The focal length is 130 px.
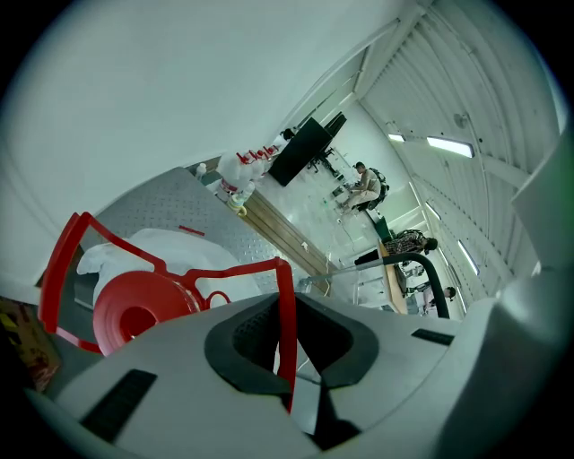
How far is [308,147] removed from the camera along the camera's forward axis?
171.7cm

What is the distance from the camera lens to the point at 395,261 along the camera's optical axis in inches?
18.71

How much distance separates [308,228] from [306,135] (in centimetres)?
134.9

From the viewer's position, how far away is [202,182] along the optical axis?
0.908 metres

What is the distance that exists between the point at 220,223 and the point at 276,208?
119.4 centimetres

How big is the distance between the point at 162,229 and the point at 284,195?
1.794 meters

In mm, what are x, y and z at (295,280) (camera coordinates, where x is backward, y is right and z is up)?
(-812, 63, -320)

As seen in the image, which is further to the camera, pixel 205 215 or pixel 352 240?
pixel 352 240

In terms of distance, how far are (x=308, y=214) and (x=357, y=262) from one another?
137.6 centimetres

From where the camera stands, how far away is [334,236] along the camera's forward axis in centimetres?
259.0

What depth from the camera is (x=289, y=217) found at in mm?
1891

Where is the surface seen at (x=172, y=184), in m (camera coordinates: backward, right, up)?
(-0.571, -0.592, 0.236)

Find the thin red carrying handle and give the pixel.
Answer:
(282, 305)

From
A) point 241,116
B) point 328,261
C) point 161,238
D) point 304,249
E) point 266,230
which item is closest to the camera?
point 161,238

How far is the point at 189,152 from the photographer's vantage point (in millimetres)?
643

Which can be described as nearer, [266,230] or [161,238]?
[161,238]

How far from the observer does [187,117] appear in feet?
1.442

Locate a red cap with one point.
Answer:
(135,314)

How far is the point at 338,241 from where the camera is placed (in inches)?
101.71
